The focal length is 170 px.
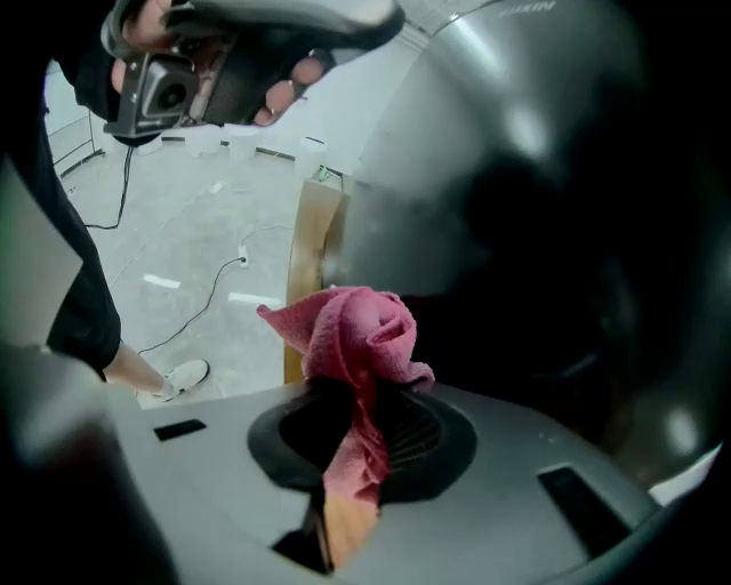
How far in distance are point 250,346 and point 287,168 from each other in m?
2.675

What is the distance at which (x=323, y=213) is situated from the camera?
1.593 ft

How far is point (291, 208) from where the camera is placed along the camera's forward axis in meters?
1.680

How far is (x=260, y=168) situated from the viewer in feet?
6.455

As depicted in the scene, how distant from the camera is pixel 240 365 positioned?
29.02 inches

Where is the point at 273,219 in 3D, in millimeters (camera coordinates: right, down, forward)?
(-839, -648, 1461)

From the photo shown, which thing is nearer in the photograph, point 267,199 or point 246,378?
point 246,378

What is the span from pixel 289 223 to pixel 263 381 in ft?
4.446

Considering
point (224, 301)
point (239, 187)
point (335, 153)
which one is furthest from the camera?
point (335, 153)

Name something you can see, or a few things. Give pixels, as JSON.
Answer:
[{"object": "cloth", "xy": [355, 333]}, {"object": "dark fridge", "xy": [548, 173]}]

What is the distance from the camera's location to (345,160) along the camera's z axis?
2.655m

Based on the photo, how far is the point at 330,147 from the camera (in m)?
2.426

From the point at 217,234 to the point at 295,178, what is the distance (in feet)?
5.051

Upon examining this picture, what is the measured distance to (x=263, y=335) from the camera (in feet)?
2.887

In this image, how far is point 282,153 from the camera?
2.369 m

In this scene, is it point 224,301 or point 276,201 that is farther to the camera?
point 276,201

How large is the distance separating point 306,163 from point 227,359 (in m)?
2.588

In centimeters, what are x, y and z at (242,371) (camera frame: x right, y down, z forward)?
(-60.9, 42.5, 72.4)
